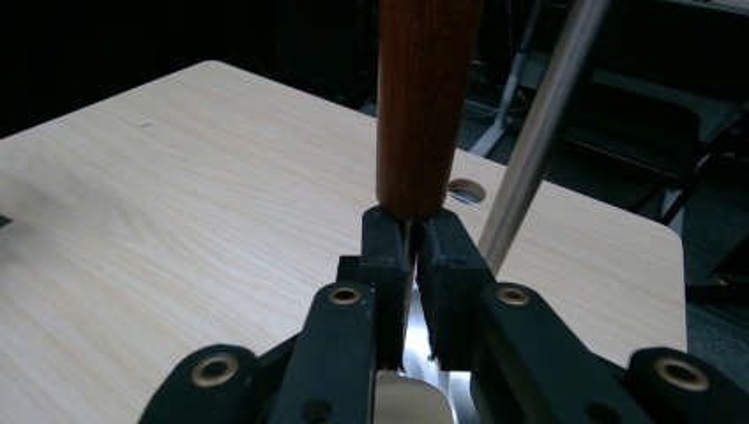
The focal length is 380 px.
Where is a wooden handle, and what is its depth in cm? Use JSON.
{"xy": [428, 27], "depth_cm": 6.7}
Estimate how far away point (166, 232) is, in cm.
40.5
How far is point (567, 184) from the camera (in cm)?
153.5
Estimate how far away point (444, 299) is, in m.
0.078
